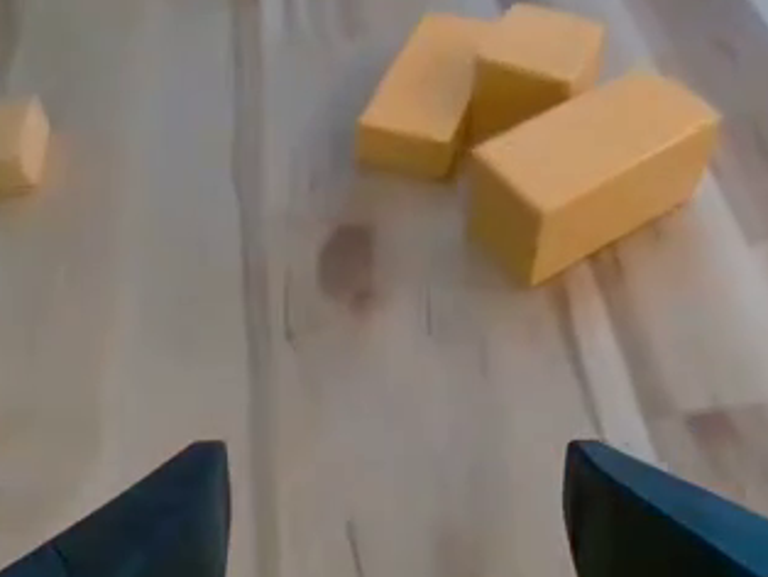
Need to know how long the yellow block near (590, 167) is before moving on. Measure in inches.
2.7 in.
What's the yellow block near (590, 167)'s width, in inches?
1.5 in.
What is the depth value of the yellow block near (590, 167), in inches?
7.9 in.
